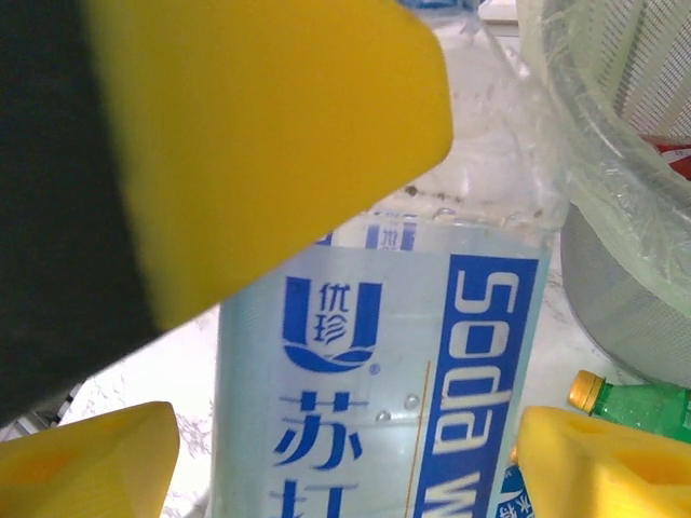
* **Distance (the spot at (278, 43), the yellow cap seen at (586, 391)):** 0.36 m
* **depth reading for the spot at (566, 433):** 0.08 m
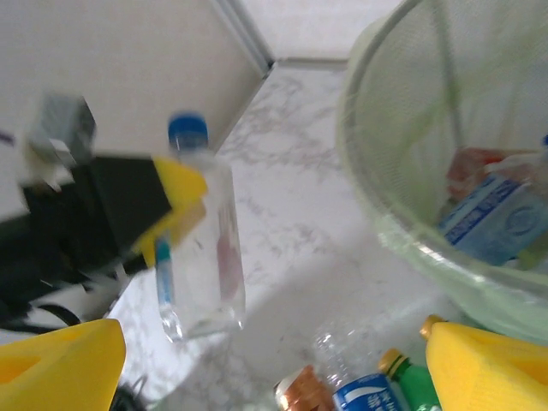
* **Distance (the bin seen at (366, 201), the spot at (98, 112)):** 0.60 m
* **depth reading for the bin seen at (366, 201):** 0.19 m
